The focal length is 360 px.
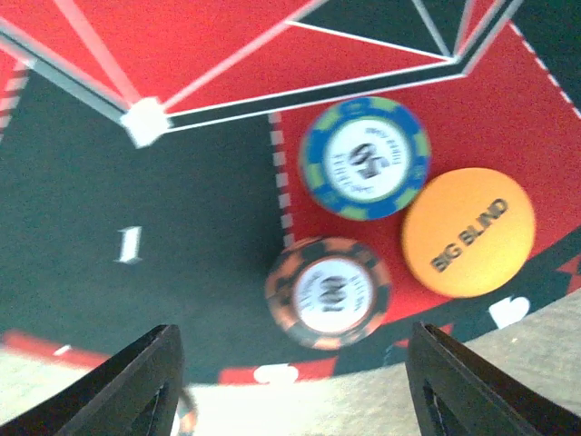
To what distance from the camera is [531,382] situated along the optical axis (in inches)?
5.76

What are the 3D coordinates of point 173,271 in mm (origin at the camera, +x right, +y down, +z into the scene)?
(-44, 20, 135)

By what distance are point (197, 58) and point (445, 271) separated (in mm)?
118

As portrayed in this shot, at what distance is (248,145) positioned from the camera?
12.8 cm

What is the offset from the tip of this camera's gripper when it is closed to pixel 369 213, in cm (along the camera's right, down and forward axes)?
(2.5, -3.6, 2.4)

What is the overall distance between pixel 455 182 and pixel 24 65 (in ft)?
0.516

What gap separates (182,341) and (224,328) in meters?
0.017

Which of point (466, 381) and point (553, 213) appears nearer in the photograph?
point (466, 381)

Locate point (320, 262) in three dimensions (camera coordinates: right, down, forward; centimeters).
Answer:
(1.1, 1.5, 12.1)

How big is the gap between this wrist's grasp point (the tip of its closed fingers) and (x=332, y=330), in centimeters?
3.3

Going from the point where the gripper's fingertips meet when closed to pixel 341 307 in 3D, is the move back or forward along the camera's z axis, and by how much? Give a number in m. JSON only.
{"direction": "forward", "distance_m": 0.028}

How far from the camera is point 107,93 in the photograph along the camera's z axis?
0.124 meters

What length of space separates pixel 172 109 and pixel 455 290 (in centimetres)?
12.3

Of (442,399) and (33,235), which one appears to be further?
(33,235)

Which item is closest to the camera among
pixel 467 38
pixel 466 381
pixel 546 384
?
pixel 466 381

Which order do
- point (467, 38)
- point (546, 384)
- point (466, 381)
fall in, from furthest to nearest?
1. point (546, 384)
2. point (467, 38)
3. point (466, 381)

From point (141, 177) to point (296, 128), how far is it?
0.059 m

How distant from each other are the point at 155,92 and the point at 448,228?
0.380ft

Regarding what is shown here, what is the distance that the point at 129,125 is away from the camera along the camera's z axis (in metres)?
0.126

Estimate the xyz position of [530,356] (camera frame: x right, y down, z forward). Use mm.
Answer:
(101, 58, 146)

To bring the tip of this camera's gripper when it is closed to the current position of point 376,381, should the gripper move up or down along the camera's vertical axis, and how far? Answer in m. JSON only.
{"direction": "down", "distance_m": 0.034}

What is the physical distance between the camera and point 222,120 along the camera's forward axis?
0.414ft

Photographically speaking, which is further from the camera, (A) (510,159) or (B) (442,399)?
(A) (510,159)

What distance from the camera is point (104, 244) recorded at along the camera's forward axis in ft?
0.434

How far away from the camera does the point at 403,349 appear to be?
141mm

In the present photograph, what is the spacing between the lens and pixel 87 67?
0.122 metres

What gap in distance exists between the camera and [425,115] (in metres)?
0.127
